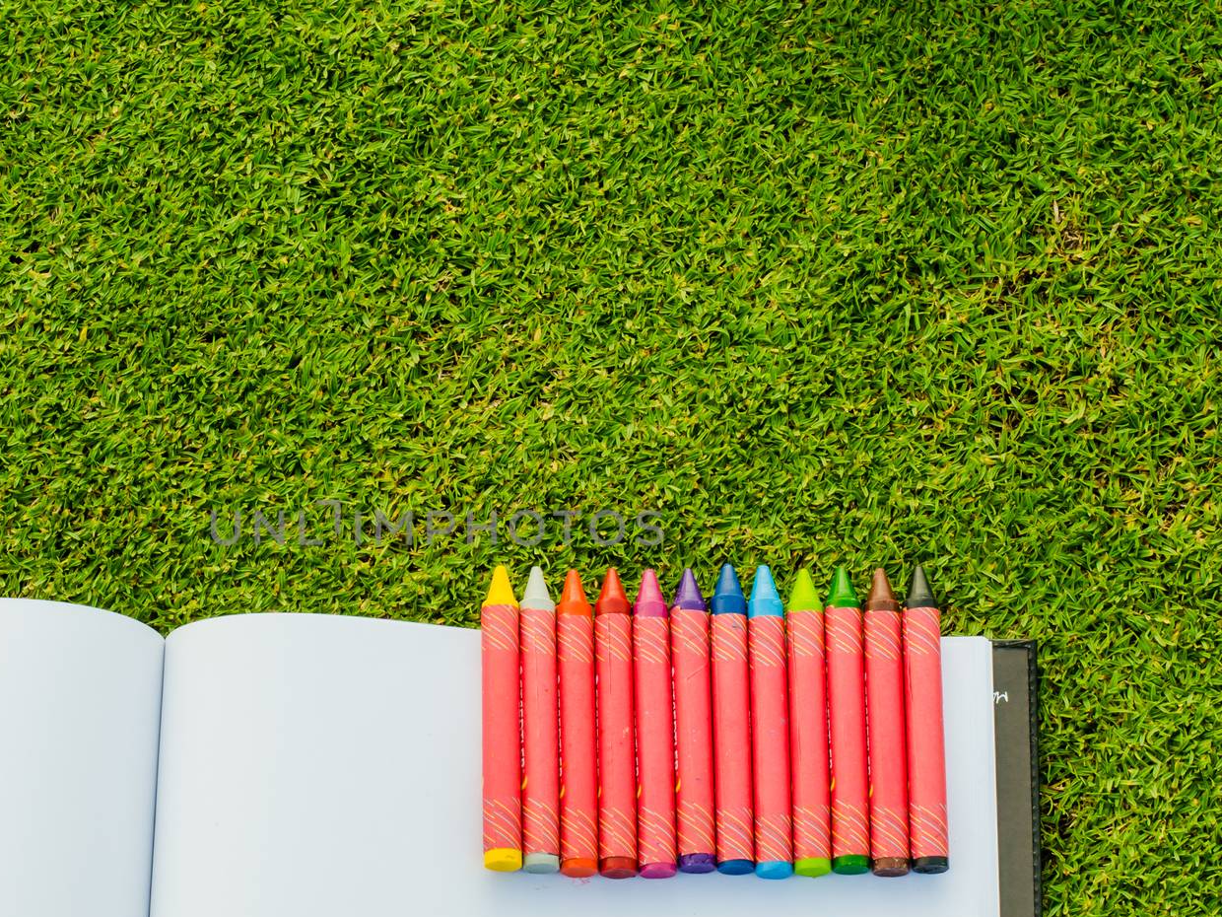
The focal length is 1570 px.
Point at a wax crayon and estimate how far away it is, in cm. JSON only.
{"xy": [924, 728], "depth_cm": 44.8}
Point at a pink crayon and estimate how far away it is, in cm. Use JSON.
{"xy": [653, 735], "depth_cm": 45.2}
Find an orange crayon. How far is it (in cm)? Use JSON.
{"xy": [577, 732], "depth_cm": 45.0}
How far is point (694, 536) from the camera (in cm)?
54.1
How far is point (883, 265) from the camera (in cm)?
55.7
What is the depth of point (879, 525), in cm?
54.0
